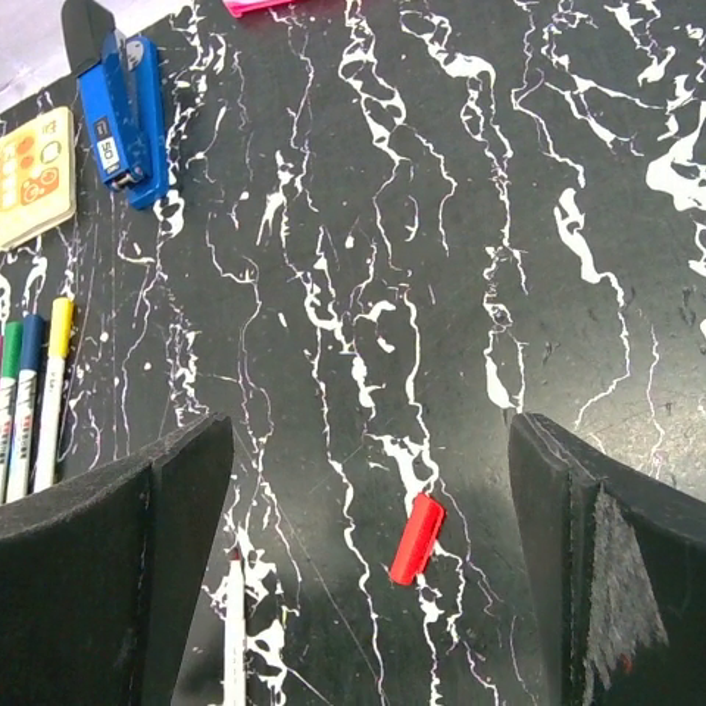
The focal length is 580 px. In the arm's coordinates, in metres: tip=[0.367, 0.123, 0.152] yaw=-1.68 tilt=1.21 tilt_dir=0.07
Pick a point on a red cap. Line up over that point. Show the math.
Red cap: at (427, 515)
Going straight down, the gripper lands at: (499, 470)
Gap right in the image ≈ -0.033 m
Gap up in the image ≈ -0.020 m
Image right, in the arm's axes = (cos(yaw), sin(yaw)) = (cos(-1.68), sin(-1.68)) = (-0.109, -0.994)
Image up, in the arm's axes = (-sin(yaw), cos(yaw)) = (0.994, -0.109)
Move = gap right · image right + gap up · image up = -0.033 · (-0.109, -0.994) + (-0.020) · (0.994, -0.109) = (-0.016, 0.035) m
Target = tip + move = (0.367, 0.123) + (-0.016, 0.035) = (0.351, 0.158) m
Distance to move = √((-0.016)² + 0.035²) = 0.038 m
Already lined up (within 0.02 m)? 0.038 ≥ 0.02, so no
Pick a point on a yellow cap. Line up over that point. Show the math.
Yellow cap: at (62, 315)
Going straight down, the gripper lands at: (499, 470)
Gap right in the image ≈ -0.298 m
Gap up in the image ≈ 0.118 m
Image right, in the arm's axes = (cos(yaw), sin(yaw)) = (cos(-1.68), sin(-1.68)) = (-0.109, -0.994)
Image up, in the arm's axes = (-sin(yaw), cos(yaw)) = (0.994, -0.109)
Move = gap right · image right + gap up · image up = -0.298 · (-0.109, -0.994) + 0.118 · (0.994, -0.109) = (0.150, 0.283) m
Target = tip + move = (0.367, 0.123) + (0.150, 0.283) = (0.517, 0.406) m
Distance to move = √(0.150² + 0.283²) = 0.320 m
Already lined up (within 0.02 m)? 0.320 ≥ 0.02, so no
